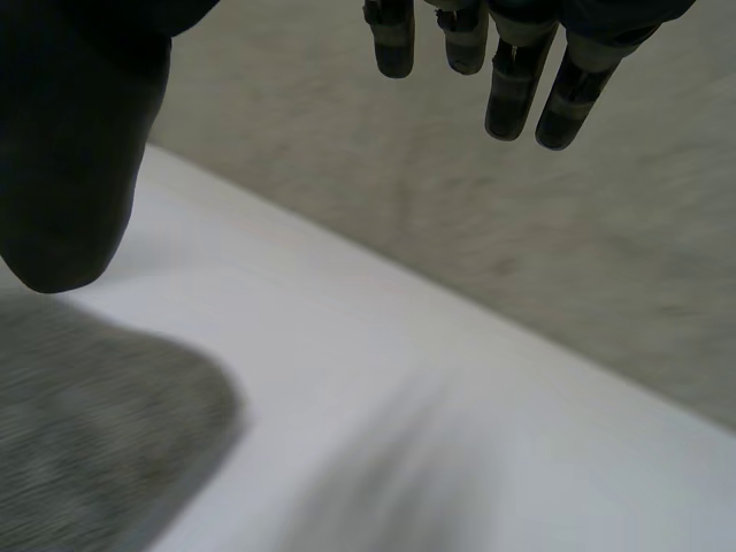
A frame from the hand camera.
**Question:** Who's farther from the camera here, the spot at pixel 299,20 or the spot at pixel 664,209?
**Answer:** The spot at pixel 299,20.

**Question:** the camera and the spot at pixel 382,303 more than 1m apart?
**Answer:** Nope.

**Question:** How far off is the spot at pixel 625,529 from the spot at pixel 353,331?
**Answer:** 0.292m.

